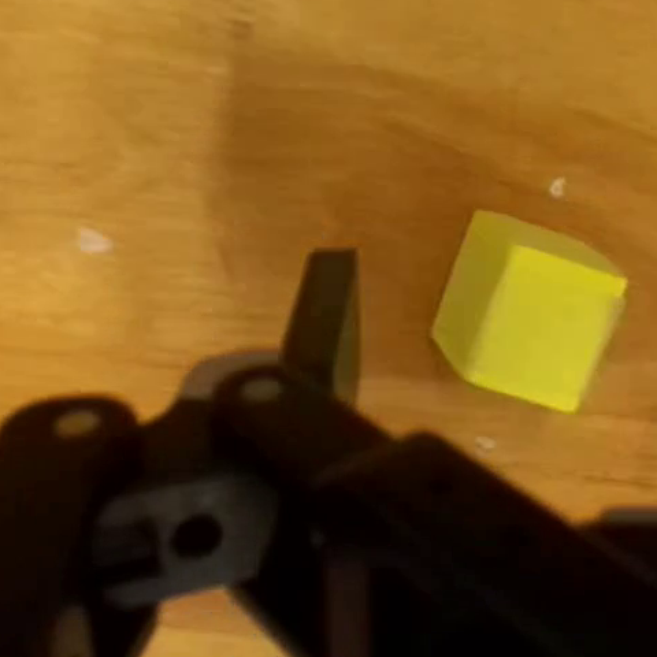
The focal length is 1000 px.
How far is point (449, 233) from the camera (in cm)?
24.5
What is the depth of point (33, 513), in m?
0.092
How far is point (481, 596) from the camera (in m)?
0.078
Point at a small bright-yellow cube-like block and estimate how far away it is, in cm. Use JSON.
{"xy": [529, 311], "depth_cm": 22.2}
